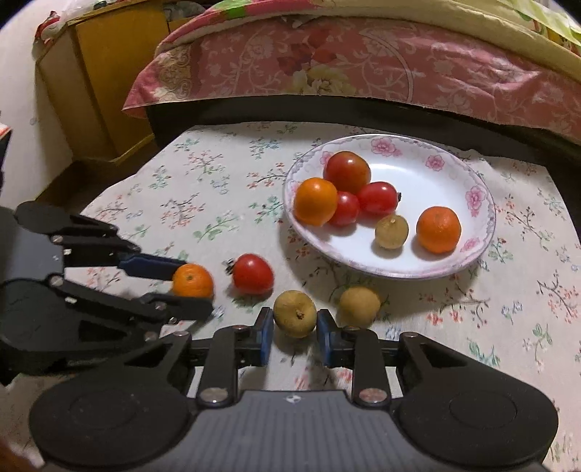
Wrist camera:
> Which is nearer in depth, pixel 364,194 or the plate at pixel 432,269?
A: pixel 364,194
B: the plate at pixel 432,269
B
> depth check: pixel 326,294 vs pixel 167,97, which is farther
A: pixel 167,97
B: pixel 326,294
A
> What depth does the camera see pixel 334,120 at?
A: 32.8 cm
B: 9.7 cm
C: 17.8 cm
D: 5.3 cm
A
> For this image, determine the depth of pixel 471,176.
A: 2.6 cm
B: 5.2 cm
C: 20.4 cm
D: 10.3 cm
C
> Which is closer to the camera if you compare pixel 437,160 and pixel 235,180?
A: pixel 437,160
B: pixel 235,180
A
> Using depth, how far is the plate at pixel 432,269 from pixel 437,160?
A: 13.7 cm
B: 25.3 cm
A
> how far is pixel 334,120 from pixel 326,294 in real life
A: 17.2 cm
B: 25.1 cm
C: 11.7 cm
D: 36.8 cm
B
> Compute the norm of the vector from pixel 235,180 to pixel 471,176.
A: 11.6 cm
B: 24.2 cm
B
